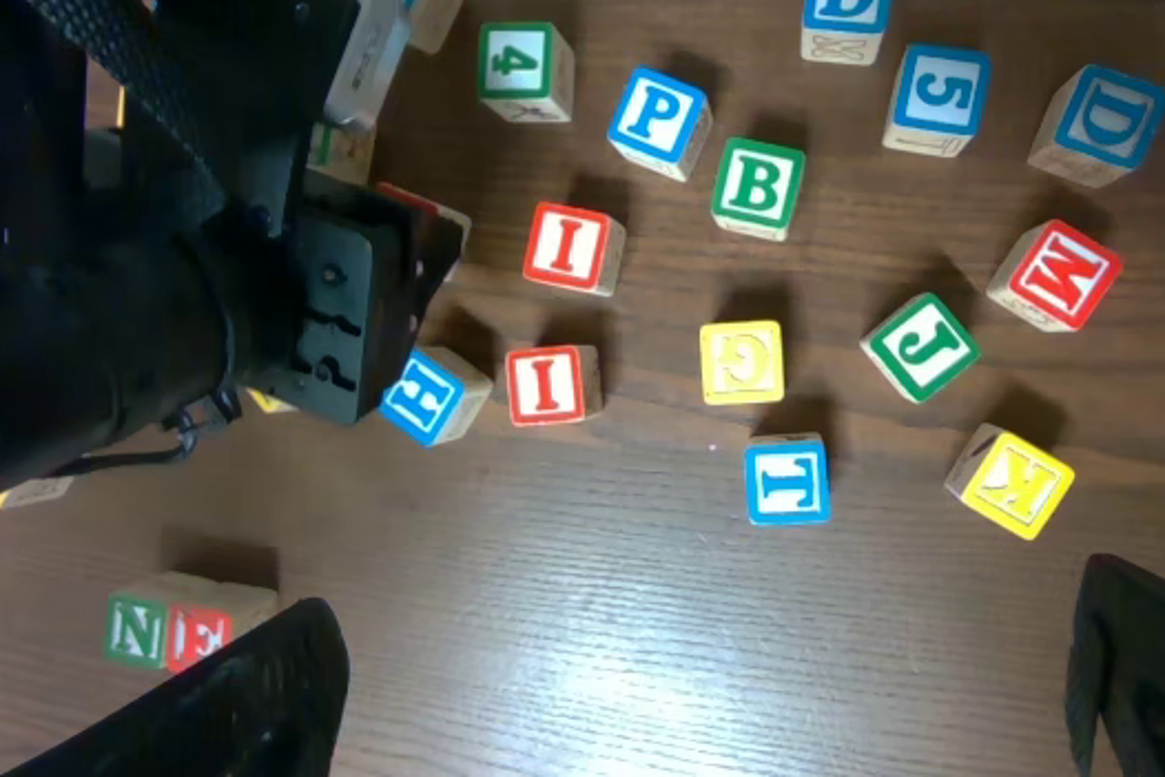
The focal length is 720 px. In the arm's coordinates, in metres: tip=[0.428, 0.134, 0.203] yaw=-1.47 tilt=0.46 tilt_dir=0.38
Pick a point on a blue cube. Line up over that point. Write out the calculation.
Blue cube: at (785, 459)
Going straight down, the gripper lands at: (752, 475)
Gap right in the picture ≈ 0.012 m
Gap up in the picture ≈ 0.006 m
Picture right, in the arm's axes = (cos(yaw), sin(yaw)) = (cos(-1.47), sin(-1.47)) = (0.101, -0.995)
Picture up, in the arm's axes = (-sin(yaw), cos(yaw)) = (0.995, 0.101)
Move = gap right × picture right + gap up × picture up = 0.012 × (0.101, -0.995) + 0.006 × (0.995, 0.101) = (0.007, -0.011) m
Target = tip + move = (0.428, 0.134) + (0.007, -0.011) = (0.435, 0.123) m
Length of the move = √(0.007² + (-0.011)²) = 0.013 m
Lined up already (within 0.02 m)? 0.013 < 0.02, so yes
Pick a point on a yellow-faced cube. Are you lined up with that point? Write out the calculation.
Yellow-faced cube: at (740, 346)
Going straight down, the gripper lands at: (752, 475)
Gap right in the picture ≈ -0.005 m
Gap up in the picture ≈ 0.048 m
Picture right, in the arm's axes = (cos(yaw), sin(yaw)) = (cos(-1.47), sin(-1.47)) = (0.101, -0.995)
Picture up, in the arm's axes = (-sin(yaw), cos(yaw)) = (0.995, 0.101)
Move = gap right × picture right + gap up × picture up = -0.005 × (0.101, -0.995) + 0.048 × (0.995, 0.101) = (0.047, 0.010) m
Target = tip + move = (0.428, 0.134) + (0.047, 0.010) = (0.475, 0.144) m
Length of the move = √(0.047² + 0.010²) = 0.048 m
Lined up (within 0.02 m)? 0.048 ≥ 0.02, so no
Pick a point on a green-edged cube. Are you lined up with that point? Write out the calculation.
Green-edged cube: at (922, 348)
Going straight down, the gripper lands at: (752, 475)
Gap right in the picture ≈ 0.061 m
Gap up in the picture ≈ 0.047 m
Picture right, in the arm's axes = (cos(yaw), sin(yaw)) = (cos(-1.47), sin(-1.47)) = (0.101, -0.995)
Picture up, in the arm's axes = (-sin(yaw), cos(yaw)) = (0.995, 0.101)
Move = gap right × picture right + gap up × picture up = 0.061 × (0.101, -0.995) + 0.047 × (0.995, 0.101) = (0.053, -0.056) m
Target = tip + move = (0.428, 0.134) + (0.053, -0.056) = (0.481, 0.078) m
Length of the move = √(0.053² + (-0.056)²) = 0.077 m
Lined up (within 0.02 m)? 0.077 ≥ 0.02, so no
